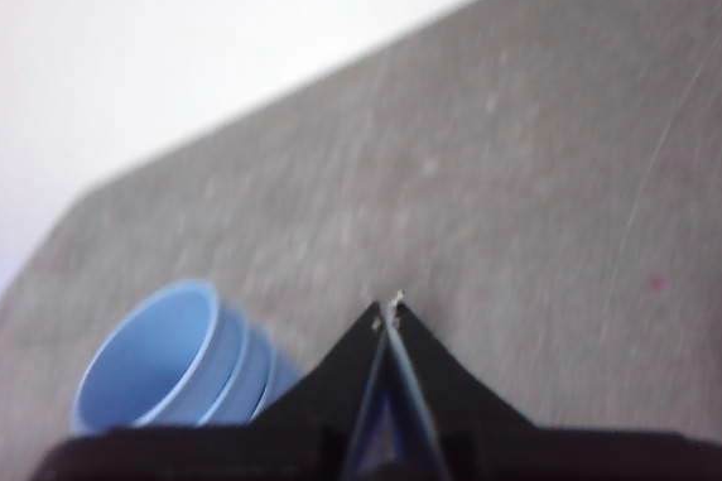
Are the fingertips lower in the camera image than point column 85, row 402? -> No.
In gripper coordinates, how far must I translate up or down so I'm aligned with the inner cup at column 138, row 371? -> The gripper should go 10.7 centimetres down.
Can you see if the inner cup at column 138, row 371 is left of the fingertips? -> yes
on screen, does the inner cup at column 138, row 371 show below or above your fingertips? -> In the frame, the inner cup at column 138, row 371 is below the fingertips.
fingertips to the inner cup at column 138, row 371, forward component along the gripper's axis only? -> The inner cup at column 138, row 371: 12.0 centimetres.
